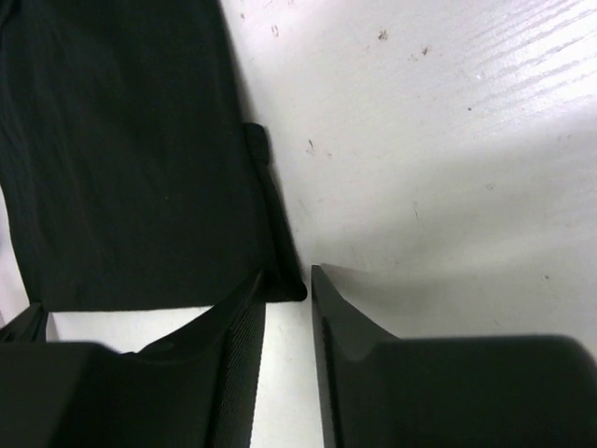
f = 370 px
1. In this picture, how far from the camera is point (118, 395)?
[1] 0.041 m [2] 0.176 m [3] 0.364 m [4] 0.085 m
1
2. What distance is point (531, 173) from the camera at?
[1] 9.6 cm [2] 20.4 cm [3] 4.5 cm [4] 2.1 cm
1
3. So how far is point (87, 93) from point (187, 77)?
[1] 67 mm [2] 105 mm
2
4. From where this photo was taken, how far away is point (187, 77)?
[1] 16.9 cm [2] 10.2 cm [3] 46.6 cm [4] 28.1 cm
1
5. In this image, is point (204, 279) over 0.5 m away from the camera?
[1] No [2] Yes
1
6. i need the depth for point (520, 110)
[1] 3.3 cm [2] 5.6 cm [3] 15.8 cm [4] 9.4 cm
4
